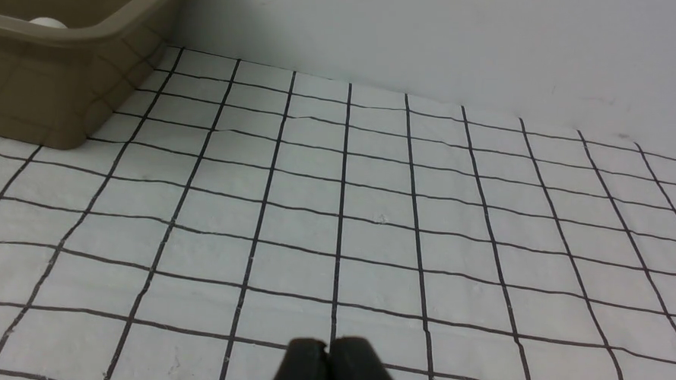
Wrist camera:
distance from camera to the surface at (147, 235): 336 millimetres.
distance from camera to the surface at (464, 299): 348 millimetres.
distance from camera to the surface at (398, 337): 316 millimetres.
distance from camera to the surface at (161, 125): 426 millimetres.
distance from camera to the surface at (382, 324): 321 millimetres.
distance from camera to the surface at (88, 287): 300 millimetres.
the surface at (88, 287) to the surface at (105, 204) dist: 61 millimetres.
